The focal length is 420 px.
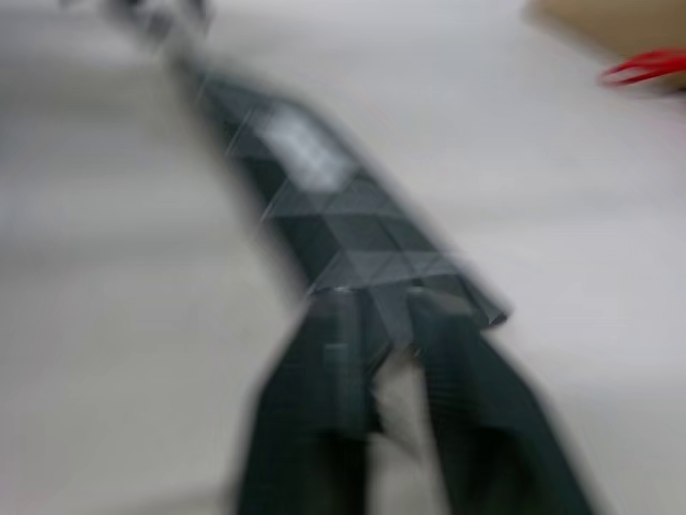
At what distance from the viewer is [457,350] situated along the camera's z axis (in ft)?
0.236
